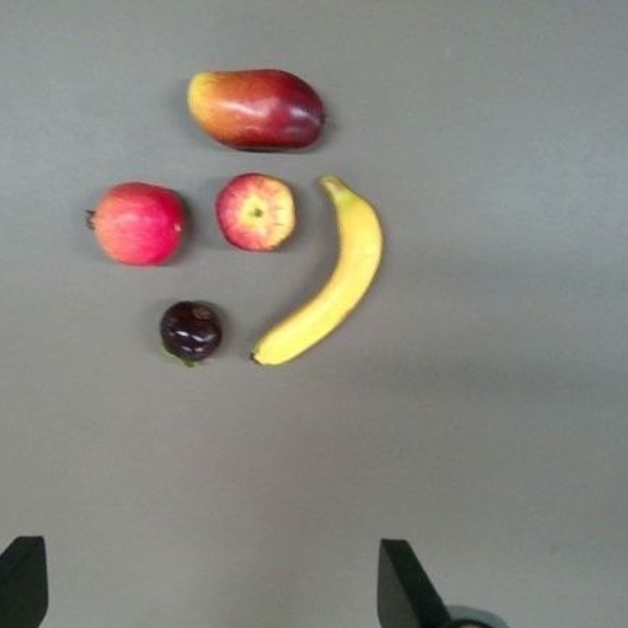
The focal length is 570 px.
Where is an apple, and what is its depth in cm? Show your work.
Location: (258, 202)
Edges: (217, 212), (294, 212)
Size in pixels = 294 - 217 = 77 px
Real size ≈ 6.7 cm
Depth = focal length × real size / size in pixels = 570 × 6.7 / 77 = 49.6 cm
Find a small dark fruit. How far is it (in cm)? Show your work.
Location: (189, 326)
Edges: (191, 301), (191, 365)
Size in pixels = 365 - 301 = 64 px
Real size ≈ 6.1 cm
Depth = focal length × real size / size in pixels = 570 × 6.1 / 64 = 54.3 cm
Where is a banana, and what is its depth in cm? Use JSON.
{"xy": [348, 284], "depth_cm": 52.3}
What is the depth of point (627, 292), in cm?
55.2
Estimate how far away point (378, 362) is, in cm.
58.3
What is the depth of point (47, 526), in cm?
65.1
